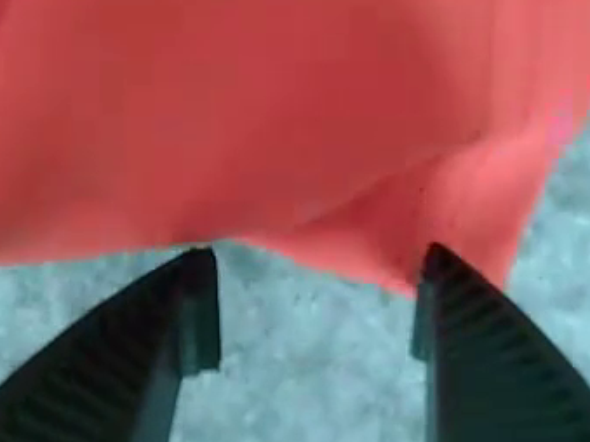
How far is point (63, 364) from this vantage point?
10.3 cm

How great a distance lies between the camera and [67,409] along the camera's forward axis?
0.315ft

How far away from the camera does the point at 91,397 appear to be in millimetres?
98

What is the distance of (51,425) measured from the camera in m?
0.09
